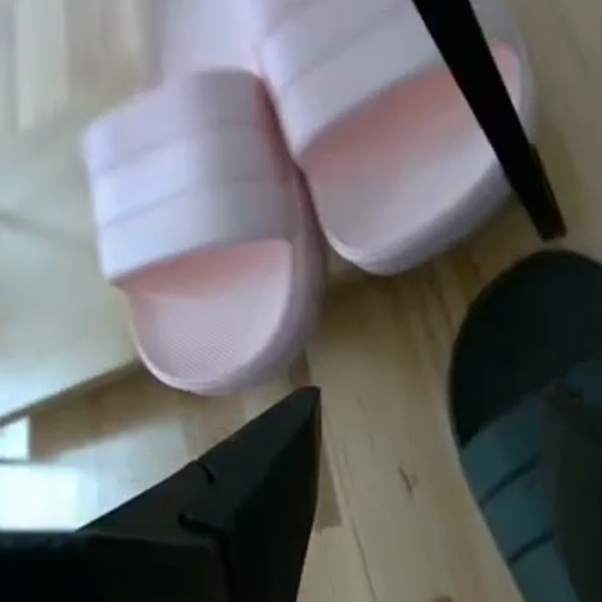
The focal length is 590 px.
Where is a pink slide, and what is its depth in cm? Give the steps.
Location: (208, 239)
Edge pixels: (148, 91), (264, 377)
Size in pixels = sqrt((264 - 148)**2 + (377 - 91)**2) = 309 px
Actual size ~ 12.8 cm
Distance from the camera = focal length * actual size / size in pixels = 590 * 12.8 / 309 = 24.4 cm
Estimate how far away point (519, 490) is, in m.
0.196
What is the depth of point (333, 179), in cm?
23.0
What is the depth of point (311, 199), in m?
0.240
